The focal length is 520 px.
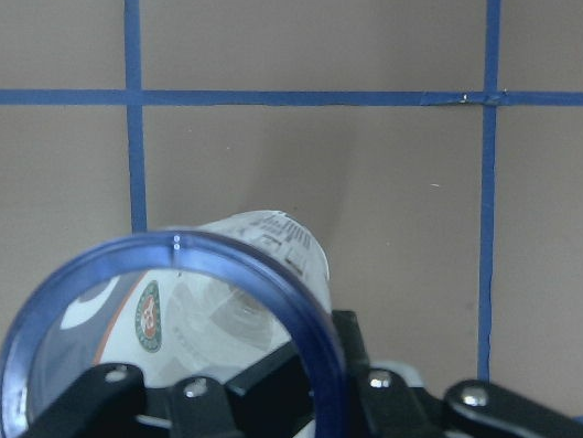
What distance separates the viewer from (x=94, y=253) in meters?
0.132

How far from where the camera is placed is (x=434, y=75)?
35.4 cm

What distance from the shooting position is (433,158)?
14.10 inches

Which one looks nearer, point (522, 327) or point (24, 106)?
point (24, 106)

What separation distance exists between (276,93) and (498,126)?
0.518ft

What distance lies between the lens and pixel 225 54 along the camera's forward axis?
0.336 meters

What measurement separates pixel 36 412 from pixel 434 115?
0.301 meters

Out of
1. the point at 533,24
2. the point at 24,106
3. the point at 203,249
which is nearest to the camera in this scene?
the point at 203,249

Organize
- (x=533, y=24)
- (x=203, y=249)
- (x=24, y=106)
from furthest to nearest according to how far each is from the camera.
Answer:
(x=533, y=24)
(x=24, y=106)
(x=203, y=249)

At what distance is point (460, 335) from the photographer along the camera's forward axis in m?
0.370

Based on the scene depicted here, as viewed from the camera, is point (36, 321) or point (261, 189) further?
point (261, 189)

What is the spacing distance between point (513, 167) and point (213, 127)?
0.211 metres

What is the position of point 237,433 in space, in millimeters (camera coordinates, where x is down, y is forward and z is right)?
(37, 89, -9)

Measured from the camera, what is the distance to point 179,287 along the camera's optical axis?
0.195 meters

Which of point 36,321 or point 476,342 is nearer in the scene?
point 36,321

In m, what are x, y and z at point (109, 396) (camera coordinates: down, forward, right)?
(0.035, 0.102, -0.036)

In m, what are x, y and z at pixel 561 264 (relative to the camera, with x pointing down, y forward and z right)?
(0.033, 0.375, 0.196)

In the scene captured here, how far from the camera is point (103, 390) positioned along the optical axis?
104mm

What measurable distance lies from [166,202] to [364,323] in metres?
0.159

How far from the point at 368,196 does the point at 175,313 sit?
193 mm

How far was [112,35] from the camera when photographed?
0.327 metres

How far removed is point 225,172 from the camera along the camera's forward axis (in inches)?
13.47
